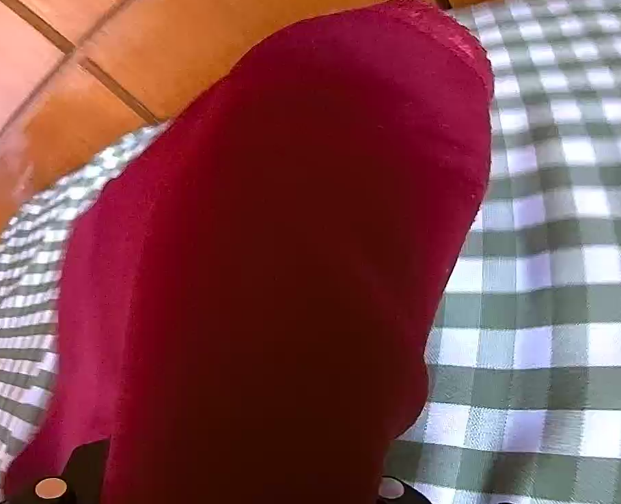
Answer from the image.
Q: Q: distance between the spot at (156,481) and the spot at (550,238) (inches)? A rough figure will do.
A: 6 in
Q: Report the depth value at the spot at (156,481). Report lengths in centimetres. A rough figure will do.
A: Maybe 6 cm.
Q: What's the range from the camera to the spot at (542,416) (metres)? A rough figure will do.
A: Depth: 0.12 m.
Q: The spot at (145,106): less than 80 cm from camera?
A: yes
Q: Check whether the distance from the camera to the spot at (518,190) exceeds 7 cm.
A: yes
